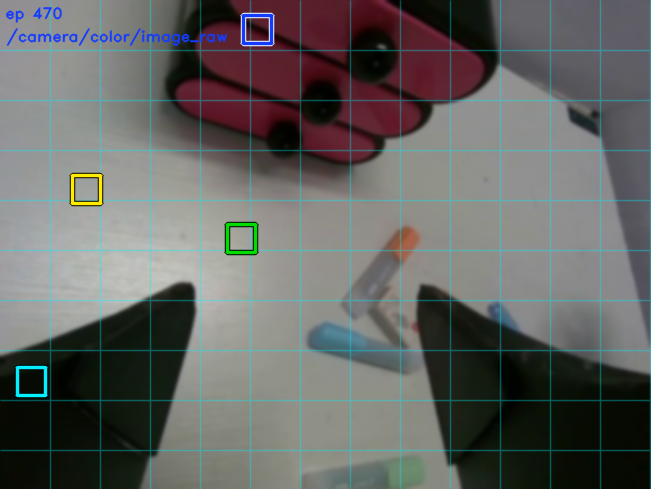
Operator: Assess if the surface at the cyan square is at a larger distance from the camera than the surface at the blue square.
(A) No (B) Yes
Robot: (A)
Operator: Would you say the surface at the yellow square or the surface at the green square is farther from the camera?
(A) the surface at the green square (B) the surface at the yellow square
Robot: (A)
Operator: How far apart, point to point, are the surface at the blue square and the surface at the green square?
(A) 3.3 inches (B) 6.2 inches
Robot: (B)
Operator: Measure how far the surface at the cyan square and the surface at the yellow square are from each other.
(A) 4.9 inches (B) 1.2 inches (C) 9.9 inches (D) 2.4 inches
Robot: (C)
